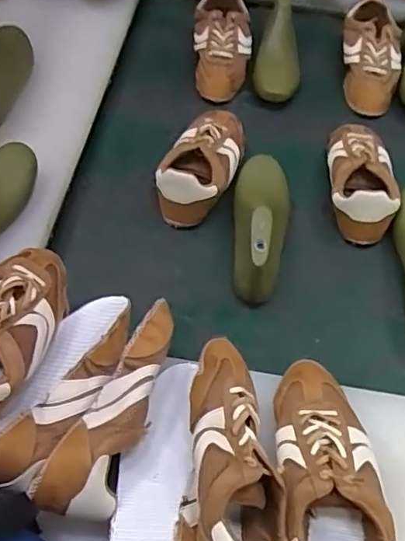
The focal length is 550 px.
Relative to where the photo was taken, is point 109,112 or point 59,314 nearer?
point 59,314

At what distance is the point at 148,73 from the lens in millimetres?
1053

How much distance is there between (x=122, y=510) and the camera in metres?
0.497

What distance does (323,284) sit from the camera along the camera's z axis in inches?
32.11

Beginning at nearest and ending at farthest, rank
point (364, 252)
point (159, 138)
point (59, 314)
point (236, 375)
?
1. point (236, 375)
2. point (59, 314)
3. point (364, 252)
4. point (159, 138)

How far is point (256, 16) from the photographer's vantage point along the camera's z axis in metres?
1.230

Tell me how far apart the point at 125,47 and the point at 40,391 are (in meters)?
0.730

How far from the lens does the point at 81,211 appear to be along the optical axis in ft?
2.739

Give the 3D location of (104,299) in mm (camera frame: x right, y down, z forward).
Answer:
(-118, 36, 666)

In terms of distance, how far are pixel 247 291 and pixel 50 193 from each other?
31.2 centimetres

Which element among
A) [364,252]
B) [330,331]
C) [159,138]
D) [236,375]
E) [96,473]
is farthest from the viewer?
[159,138]

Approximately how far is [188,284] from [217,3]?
58.2cm

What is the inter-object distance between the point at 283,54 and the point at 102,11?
34.2 centimetres

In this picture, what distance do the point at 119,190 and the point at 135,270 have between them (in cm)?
13.6

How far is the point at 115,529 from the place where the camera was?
0.486 metres

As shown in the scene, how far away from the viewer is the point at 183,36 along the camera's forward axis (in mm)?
1094

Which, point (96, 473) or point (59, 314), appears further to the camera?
point (59, 314)

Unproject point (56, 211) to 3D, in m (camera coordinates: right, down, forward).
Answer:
(-0.214, -0.084, 0.826)

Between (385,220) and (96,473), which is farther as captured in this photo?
(385,220)

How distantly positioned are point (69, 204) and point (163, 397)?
0.373 meters

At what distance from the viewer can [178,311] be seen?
30.52 inches

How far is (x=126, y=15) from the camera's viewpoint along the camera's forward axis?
42.80 inches

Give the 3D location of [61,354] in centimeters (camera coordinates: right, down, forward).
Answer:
(-15.4, 9.3, 59.9)
